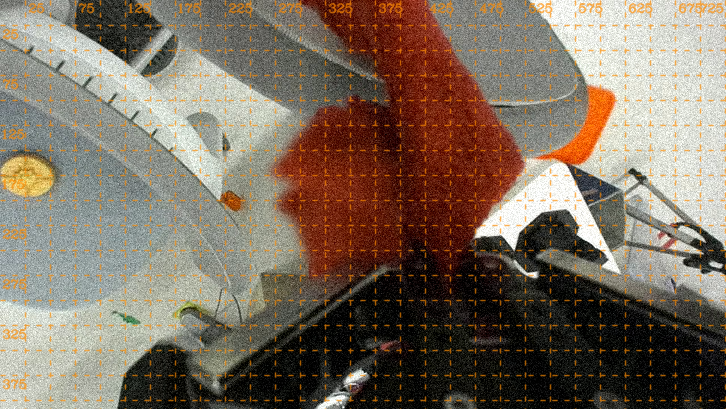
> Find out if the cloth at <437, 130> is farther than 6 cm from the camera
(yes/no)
yes
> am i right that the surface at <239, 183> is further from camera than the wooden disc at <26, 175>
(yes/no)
yes
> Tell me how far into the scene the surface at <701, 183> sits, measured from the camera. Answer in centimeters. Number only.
184.0
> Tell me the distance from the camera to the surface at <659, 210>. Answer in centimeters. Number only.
173.3
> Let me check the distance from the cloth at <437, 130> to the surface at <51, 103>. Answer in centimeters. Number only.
30.7
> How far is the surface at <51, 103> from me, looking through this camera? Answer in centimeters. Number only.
30.9
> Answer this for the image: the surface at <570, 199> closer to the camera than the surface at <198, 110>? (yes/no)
yes
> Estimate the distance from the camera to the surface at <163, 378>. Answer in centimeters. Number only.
133.3
